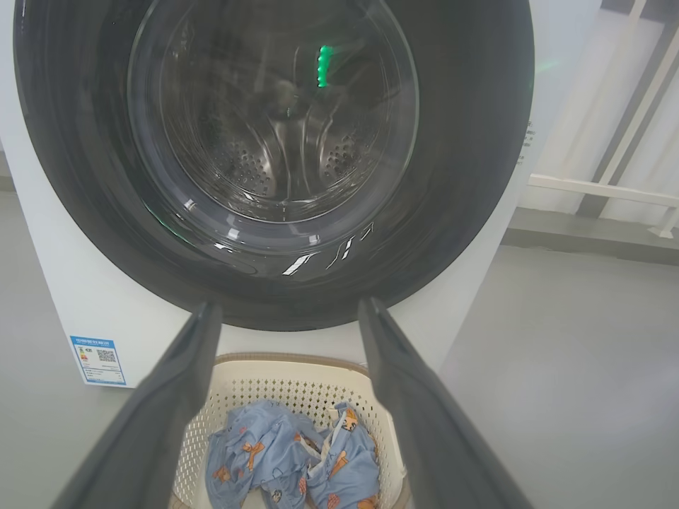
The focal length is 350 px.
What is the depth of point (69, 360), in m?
0.607
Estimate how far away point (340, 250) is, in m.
0.410
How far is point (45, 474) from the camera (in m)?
0.448
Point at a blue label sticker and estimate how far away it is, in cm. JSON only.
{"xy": [96, 356], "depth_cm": 52.1}
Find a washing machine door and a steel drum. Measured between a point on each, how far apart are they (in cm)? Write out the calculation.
Washing machine door: at (469, 176), depth: about 33.7 cm
Steel drum: at (285, 163), depth: about 41.8 cm
Gap across the image: about 18.5 cm
Depth gap = 41.8 - 33.7 = 8.1 cm
Distance = sqrt(gap across the image^2 + depth gap^2) = sqrt(18.5^2 + 8.1^2) = 20.2 cm
